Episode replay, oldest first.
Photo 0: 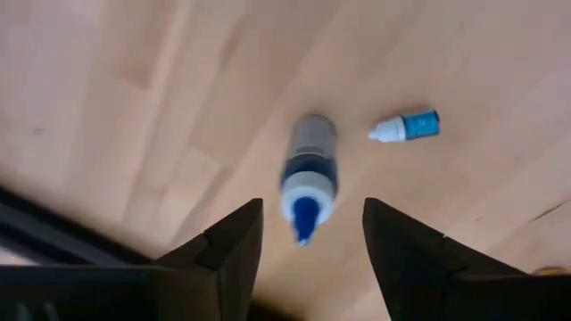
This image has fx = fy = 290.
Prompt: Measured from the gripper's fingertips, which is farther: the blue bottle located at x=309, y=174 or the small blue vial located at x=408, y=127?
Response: the small blue vial

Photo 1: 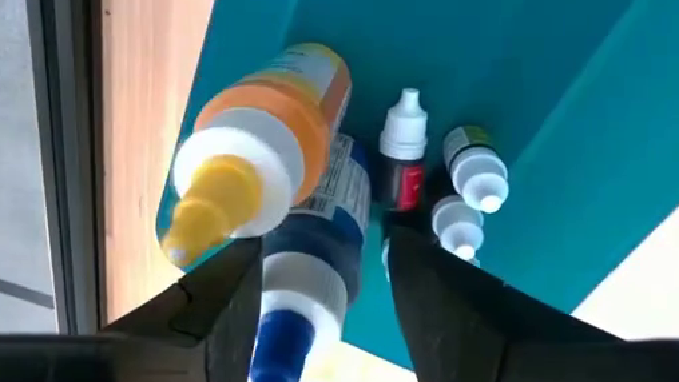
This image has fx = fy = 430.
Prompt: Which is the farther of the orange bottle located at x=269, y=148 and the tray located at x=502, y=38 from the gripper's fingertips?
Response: the tray

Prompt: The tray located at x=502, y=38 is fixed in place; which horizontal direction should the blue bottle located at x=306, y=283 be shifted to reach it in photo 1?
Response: right

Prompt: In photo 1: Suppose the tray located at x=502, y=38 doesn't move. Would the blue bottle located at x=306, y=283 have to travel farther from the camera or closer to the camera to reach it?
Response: farther

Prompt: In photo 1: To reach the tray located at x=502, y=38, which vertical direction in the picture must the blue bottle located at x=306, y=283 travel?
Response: up

